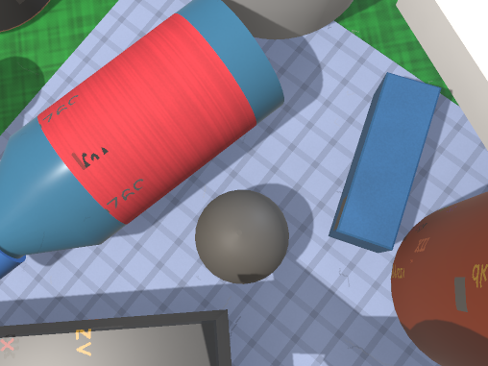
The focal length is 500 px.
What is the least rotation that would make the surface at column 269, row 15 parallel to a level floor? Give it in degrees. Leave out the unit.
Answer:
84
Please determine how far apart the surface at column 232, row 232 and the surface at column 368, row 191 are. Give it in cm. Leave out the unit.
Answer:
6
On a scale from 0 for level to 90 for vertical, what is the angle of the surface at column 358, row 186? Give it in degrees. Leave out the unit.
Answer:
1
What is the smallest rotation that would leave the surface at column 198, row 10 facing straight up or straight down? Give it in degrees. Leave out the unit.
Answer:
31
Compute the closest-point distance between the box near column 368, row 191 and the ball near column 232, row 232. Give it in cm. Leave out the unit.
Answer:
2
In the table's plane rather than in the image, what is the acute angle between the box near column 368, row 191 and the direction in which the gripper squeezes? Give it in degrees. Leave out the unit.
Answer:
71
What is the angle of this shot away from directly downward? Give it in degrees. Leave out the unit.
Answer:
11
